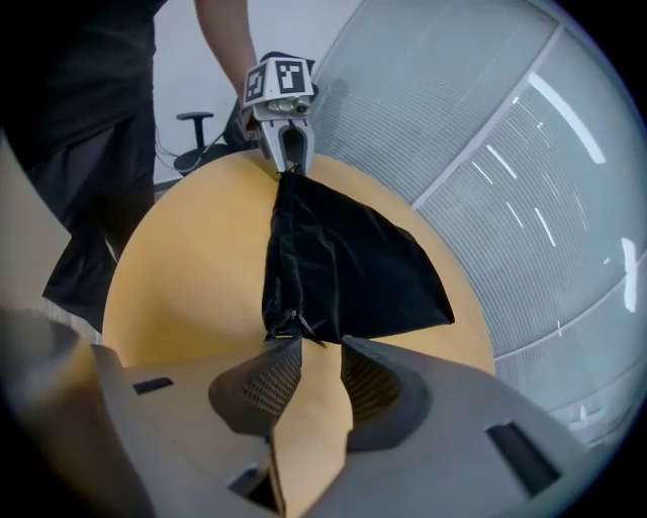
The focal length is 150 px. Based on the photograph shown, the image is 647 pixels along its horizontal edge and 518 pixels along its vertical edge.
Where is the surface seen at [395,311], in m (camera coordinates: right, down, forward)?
(0.094, 0.064, 0.183)

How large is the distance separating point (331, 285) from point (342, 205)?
0.478 feet

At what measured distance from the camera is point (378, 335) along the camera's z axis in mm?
153

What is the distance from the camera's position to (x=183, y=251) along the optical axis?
0.364ft

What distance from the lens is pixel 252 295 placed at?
123 mm

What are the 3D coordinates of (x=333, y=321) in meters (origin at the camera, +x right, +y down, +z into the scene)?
(0.009, 0.056, 0.137)

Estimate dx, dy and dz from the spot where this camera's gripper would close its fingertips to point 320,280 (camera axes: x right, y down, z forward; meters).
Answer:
(0.004, -0.033, 0.049)

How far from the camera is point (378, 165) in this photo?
73.7 centimetres

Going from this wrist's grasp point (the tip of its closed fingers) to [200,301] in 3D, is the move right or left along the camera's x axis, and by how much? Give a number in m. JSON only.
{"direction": "left", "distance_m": 0.090}

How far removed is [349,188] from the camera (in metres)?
0.370

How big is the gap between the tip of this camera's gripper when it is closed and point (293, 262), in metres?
0.074

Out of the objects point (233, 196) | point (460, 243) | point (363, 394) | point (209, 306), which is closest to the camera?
point (363, 394)

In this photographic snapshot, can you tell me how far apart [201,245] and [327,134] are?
1.117m

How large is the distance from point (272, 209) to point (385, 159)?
0.808m

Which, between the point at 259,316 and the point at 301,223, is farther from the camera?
the point at 301,223

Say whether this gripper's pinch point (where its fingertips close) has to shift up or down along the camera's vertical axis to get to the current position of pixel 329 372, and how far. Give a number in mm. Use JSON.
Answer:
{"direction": "down", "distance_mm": 43}

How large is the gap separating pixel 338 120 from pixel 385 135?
1.129 ft

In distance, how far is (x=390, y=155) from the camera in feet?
2.205

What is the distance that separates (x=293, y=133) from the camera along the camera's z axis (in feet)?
0.716

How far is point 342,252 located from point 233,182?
18.7cm

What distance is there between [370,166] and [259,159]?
0.732 metres

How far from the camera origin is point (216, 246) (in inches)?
5.15

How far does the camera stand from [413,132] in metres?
0.546

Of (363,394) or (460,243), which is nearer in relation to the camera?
(363,394)

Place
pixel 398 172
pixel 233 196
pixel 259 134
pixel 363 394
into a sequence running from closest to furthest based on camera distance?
pixel 363 394 < pixel 233 196 < pixel 259 134 < pixel 398 172

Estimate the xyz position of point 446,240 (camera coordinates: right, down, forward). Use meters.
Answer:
(0.620, -0.109, 0.644)

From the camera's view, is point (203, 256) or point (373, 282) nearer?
point (203, 256)
